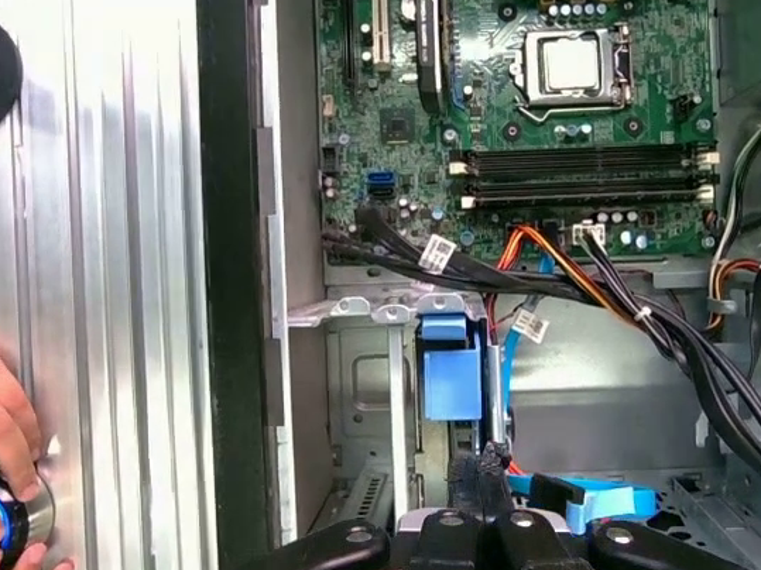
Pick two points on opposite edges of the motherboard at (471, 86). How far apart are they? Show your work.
True size: about 24.3 cm
Opposite edges: (321, 90), (710, 81)
Size in the image = sqrt((710 - 321)^2 + (90 - 81)^2) = 389 px
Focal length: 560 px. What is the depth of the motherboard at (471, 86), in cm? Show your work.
Distance from the camera = focal length * true size / size in the image = 560 * 24.3 / 389 = 35.0 cm
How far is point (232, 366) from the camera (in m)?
0.19
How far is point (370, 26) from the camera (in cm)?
34.5
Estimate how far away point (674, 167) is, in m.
0.34
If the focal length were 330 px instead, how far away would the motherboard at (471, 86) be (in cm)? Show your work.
Distance from the camera = focal length * true size / size in the image = 330 * 24.3 / 389 = 20.6 cm
